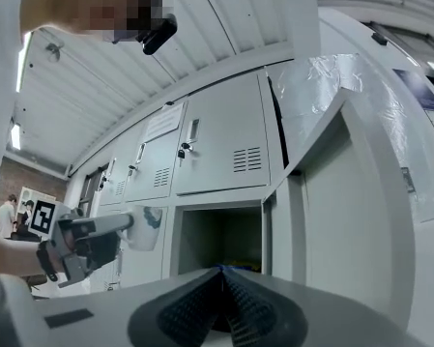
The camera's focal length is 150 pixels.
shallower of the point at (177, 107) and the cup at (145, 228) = The cup at (145, 228)
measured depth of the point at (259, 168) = 0.327 meters
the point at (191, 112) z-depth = 0.542 meters
